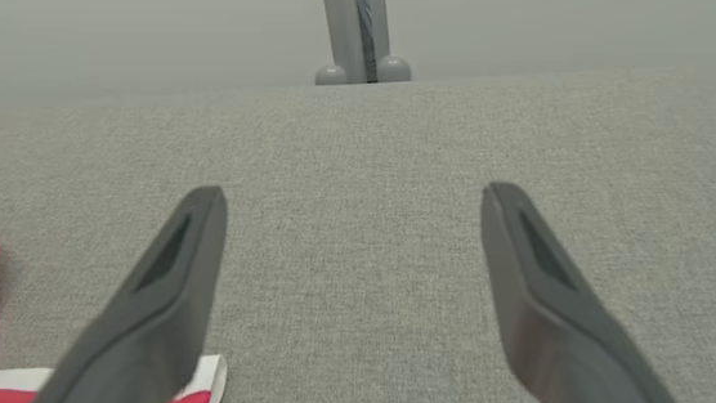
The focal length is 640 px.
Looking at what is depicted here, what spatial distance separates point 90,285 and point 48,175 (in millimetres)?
116

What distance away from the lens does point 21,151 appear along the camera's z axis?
0.403 metres

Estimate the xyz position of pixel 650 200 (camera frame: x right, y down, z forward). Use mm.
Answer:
(136, -1, 299)

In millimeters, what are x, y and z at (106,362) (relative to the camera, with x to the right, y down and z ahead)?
(-29, 18, 74)

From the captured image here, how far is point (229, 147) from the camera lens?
0.375 m

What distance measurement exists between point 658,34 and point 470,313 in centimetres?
56.3

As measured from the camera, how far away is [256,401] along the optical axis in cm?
23.4

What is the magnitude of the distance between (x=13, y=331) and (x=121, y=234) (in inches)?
2.57

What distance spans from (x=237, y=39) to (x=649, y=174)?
53.4 centimetres

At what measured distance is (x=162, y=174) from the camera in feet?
1.168

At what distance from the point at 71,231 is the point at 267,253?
0.354 ft

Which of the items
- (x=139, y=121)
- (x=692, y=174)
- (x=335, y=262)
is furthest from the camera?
(x=139, y=121)

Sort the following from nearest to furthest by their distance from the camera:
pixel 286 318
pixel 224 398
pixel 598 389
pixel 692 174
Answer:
pixel 598 389 < pixel 224 398 < pixel 286 318 < pixel 692 174

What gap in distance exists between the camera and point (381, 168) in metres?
0.339

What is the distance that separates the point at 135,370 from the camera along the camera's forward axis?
7.5cm

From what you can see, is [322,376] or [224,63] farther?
[224,63]

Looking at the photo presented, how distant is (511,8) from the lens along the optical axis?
2.249 ft

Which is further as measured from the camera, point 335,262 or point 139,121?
point 139,121

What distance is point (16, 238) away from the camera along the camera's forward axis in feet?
1.051

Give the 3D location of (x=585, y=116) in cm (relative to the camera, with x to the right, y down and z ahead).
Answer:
(13.2, -5.0, 36.9)

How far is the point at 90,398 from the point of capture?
70 millimetres

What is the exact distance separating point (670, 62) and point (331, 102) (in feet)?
1.550

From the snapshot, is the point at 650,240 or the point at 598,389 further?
the point at 650,240
